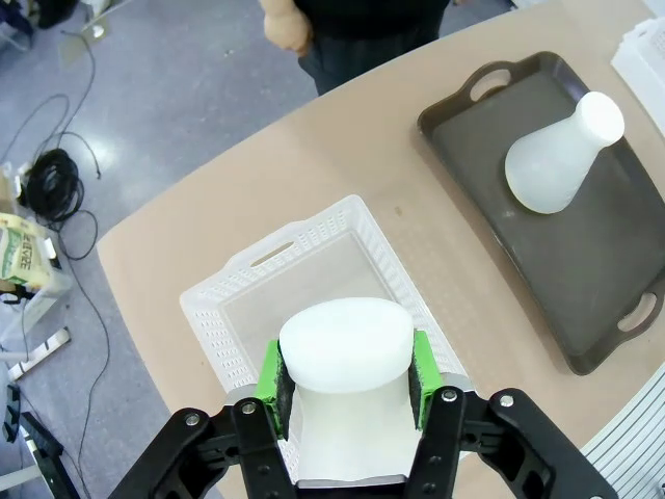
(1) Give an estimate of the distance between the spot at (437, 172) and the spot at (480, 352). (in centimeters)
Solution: 22.6cm.
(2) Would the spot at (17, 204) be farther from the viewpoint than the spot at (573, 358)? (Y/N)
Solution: Y.
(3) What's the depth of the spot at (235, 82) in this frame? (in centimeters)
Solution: 142.4cm.
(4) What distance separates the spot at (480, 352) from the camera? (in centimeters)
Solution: 40.8cm.
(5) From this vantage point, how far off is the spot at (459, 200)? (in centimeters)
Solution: 44.3cm.
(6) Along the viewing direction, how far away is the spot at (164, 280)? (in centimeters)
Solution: 44.1cm.
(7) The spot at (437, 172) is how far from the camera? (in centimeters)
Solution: 44.9cm.
